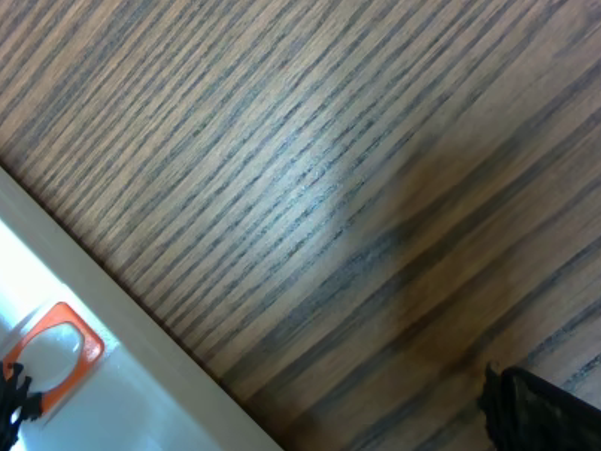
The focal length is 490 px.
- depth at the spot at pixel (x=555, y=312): 4.2 in
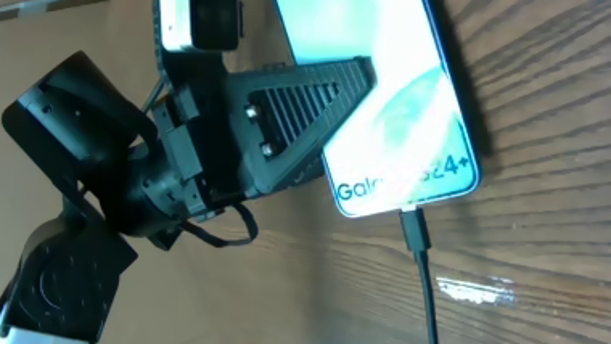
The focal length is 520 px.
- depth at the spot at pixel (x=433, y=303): 12.1 in
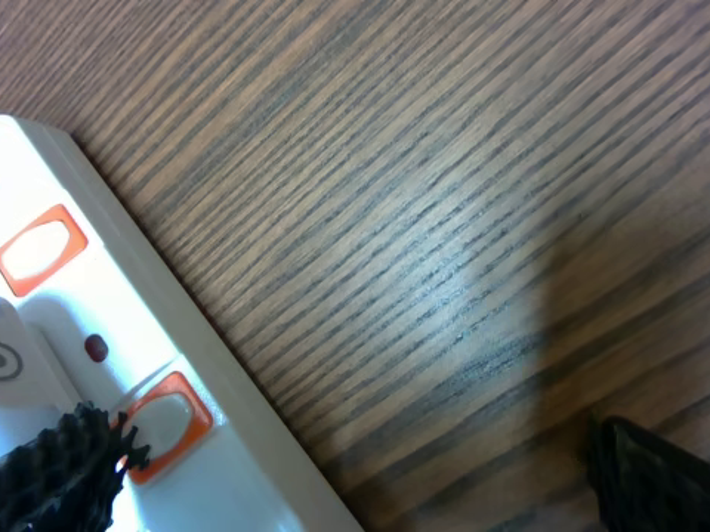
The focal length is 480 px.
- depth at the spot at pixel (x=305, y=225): 4.8 in
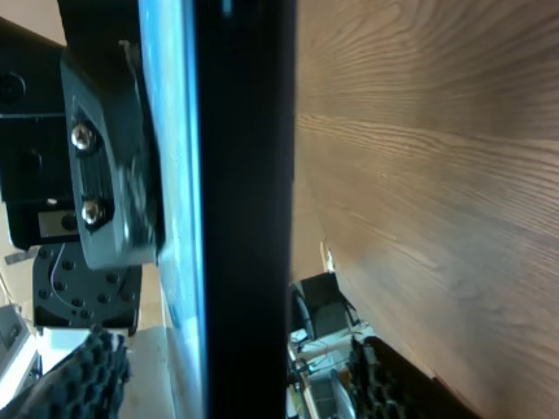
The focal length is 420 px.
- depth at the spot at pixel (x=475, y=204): 15.5 in
